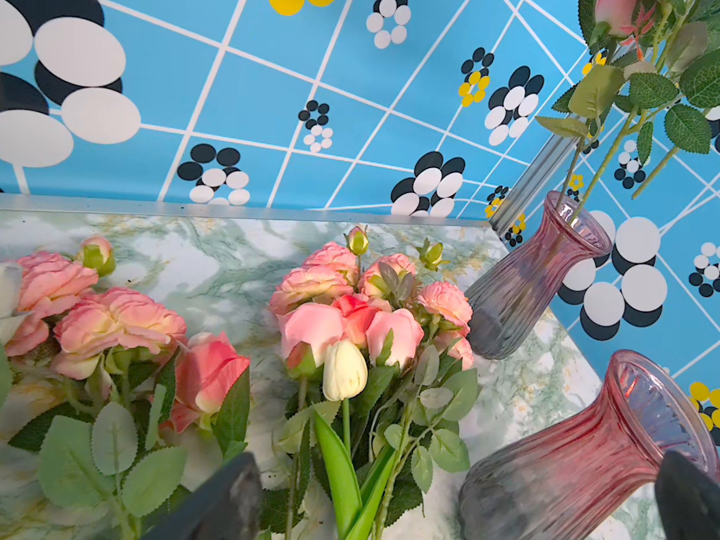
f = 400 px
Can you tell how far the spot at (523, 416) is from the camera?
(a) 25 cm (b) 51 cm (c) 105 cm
(b) 51 cm
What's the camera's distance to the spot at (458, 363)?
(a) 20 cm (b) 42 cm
(b) 42 cm
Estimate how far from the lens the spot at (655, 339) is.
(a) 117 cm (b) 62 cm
(b) 62 cm
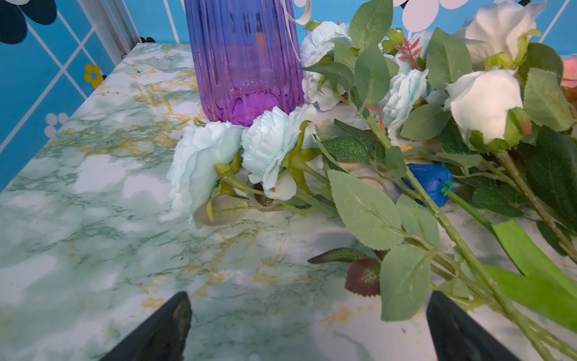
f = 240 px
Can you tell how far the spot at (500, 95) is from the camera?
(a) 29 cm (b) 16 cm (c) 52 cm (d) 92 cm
(b) 16 cm
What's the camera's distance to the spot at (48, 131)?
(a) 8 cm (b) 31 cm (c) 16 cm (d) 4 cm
(b) 31 cm
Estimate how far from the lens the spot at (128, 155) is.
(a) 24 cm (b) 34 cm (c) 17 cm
(a) 24 cm
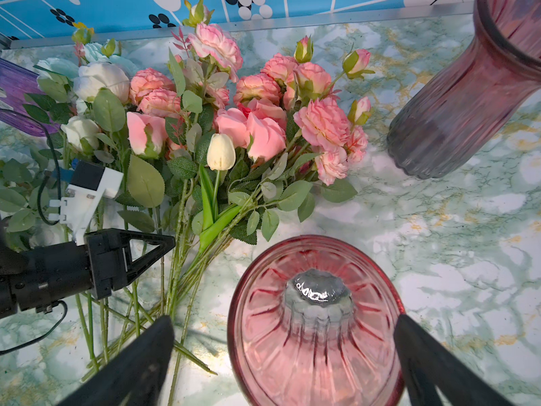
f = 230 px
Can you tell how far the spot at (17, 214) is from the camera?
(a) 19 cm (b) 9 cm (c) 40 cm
(c) 40 cm
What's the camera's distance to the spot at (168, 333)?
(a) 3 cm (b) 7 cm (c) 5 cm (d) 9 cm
(d) 9 cm
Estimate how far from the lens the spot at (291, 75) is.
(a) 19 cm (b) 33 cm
(b) 33 cm
